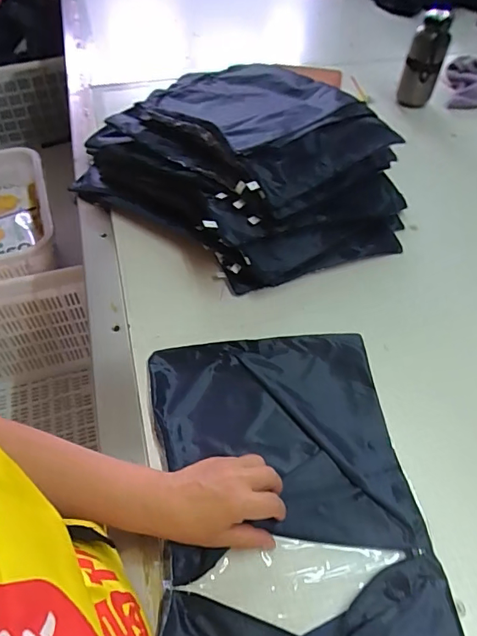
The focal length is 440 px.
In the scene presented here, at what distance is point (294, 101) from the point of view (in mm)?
691

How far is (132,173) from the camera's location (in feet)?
2.238

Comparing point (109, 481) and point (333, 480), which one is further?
point (333, 480)

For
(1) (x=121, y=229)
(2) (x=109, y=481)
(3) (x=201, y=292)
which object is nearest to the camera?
(2) (x=109, y=481)

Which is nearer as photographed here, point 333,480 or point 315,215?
point 333,480

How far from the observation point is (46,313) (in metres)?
1.248

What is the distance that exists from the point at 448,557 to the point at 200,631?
0.242m

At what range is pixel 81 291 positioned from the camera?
1190 mm

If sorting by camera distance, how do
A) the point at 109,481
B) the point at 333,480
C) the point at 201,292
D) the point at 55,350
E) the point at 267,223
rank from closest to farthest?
the point at 109,481 → the point at 333,480 → the point at 267,223 → the point at 201,292 → the point at 55,350

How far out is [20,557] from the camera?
21.6 centimetres

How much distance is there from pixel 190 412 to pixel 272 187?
29.0 cm

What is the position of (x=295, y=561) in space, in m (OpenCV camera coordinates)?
(0.054, 0.230, 0.411)

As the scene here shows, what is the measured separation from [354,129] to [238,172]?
0.654 feet

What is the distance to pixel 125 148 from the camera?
680 millimetres

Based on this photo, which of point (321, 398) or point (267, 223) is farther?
point (267, 223)

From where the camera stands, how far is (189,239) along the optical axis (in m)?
0.645

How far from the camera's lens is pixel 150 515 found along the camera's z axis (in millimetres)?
372

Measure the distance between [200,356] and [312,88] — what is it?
0.481m

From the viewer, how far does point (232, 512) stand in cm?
38.1

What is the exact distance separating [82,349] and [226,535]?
108.3 centimetres

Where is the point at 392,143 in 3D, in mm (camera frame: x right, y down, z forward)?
(226, -257, 640)

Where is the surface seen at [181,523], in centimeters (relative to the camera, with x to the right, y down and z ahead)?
(-4.9, 17.6, 37.3)

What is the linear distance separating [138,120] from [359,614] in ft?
2.270
